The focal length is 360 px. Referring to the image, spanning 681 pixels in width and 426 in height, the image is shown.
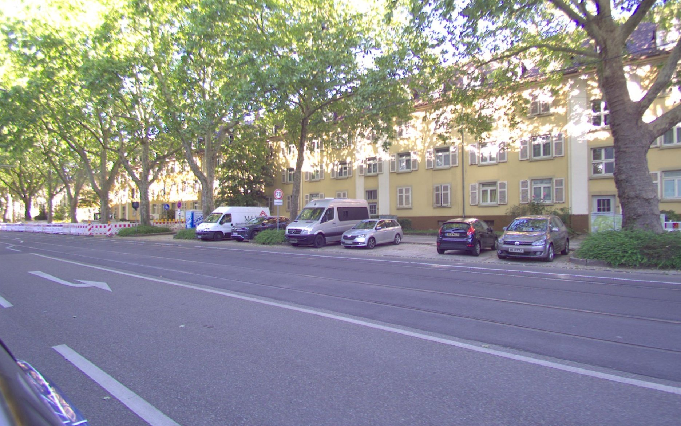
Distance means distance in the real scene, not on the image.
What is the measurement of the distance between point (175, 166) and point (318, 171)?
1079 inches

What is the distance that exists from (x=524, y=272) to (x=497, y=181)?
1826 cm

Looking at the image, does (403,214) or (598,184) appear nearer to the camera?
(598,184)

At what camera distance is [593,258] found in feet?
38.2

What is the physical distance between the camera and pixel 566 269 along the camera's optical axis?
10.6 meters

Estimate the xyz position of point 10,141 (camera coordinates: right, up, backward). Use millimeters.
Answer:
(-34355, 7250, -37471)

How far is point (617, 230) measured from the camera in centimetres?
1442

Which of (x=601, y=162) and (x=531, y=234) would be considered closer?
(x=531, y=234)

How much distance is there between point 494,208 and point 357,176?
12459mm

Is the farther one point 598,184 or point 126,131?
point 126,131

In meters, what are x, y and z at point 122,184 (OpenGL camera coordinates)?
(-39.14, 5.00, -64.82)

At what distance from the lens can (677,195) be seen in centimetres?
2034

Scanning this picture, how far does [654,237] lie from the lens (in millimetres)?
11328

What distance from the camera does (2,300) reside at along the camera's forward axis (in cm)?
667

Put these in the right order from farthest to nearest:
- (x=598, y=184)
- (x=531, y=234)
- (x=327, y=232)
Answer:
(x=598, y=184) > (x=327, y=232) > (x=531, y=234)

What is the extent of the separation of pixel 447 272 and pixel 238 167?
3152 cm

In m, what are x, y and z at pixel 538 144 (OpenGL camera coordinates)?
(13.55, 4.53, -24.88)

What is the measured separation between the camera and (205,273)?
9.63 metres

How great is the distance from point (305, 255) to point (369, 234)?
164 inches

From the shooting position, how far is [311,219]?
19.1 m

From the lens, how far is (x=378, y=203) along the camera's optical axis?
3207cm

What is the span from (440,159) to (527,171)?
649cm

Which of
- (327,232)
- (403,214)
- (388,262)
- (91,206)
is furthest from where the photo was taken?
(91,206)
